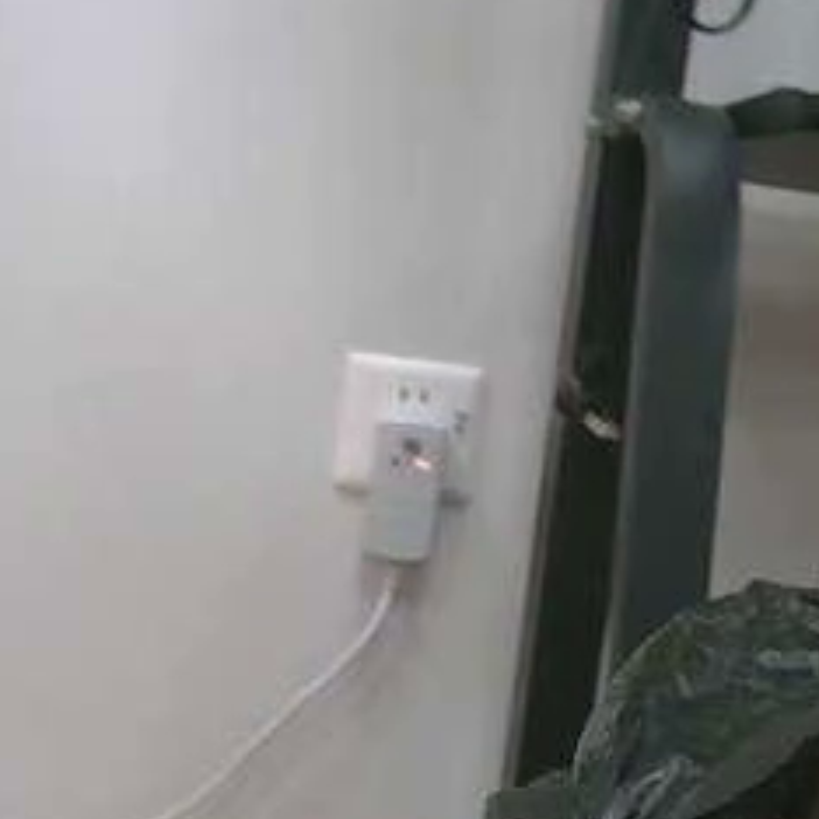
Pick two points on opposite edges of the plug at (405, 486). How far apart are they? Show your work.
Actual size ~ 8.6 cm
Opposite edges: (395, 562), (414, 424)
Apparent size = sqrt((414 - 395)**2 + (562 - 424)**2) = 139 px
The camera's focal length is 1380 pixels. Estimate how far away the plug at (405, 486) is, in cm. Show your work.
Depth = focal length * actual size / apparent size = 1380 * 8.6 / 139 = 85.4 cm
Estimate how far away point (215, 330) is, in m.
0.840
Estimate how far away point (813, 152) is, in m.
0.631
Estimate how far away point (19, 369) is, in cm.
82.7
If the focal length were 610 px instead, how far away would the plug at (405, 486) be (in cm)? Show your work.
Depth = focal length * actual size / apparent size = 610 * 8.6 / 139 = 37.7 cm
